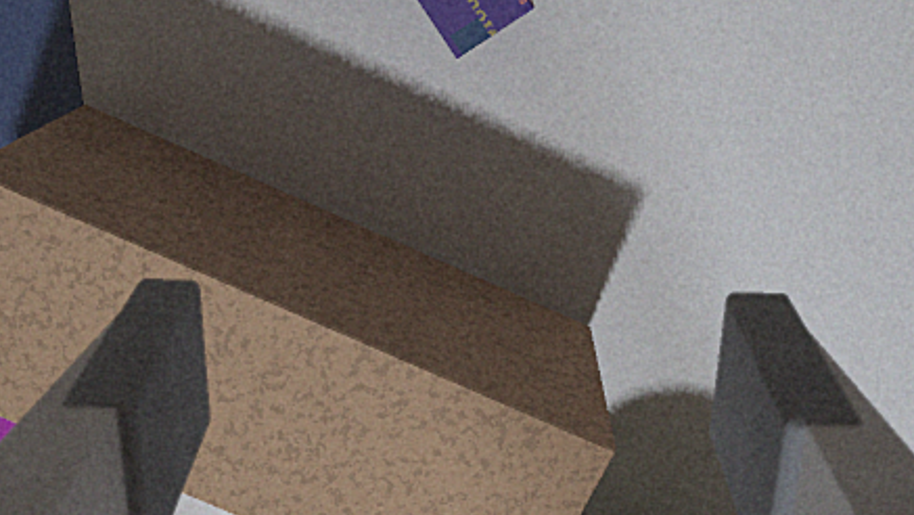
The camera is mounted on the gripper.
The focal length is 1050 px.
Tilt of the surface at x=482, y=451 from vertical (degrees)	90
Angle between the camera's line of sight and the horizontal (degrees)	70
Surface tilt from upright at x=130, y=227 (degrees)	1
